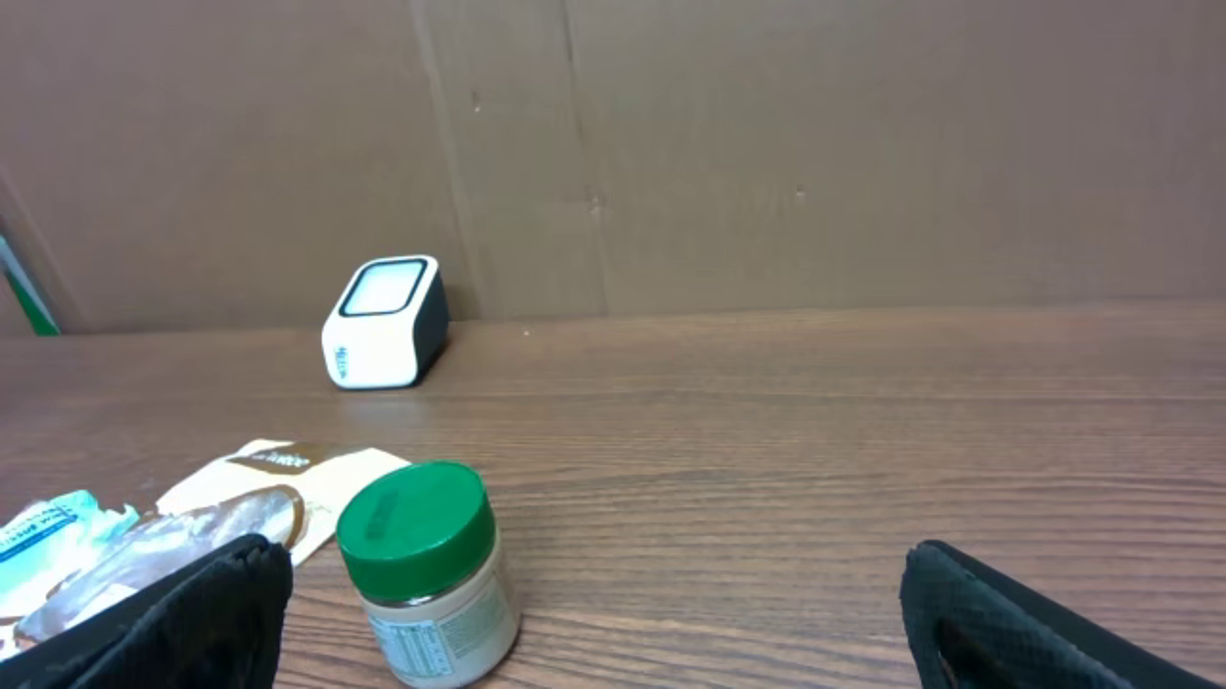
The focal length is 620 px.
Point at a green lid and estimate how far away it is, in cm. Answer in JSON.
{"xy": [414, 527], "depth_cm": 26.3}
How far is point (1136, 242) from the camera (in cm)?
51.9
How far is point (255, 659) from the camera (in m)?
0.087
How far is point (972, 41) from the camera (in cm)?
48.2
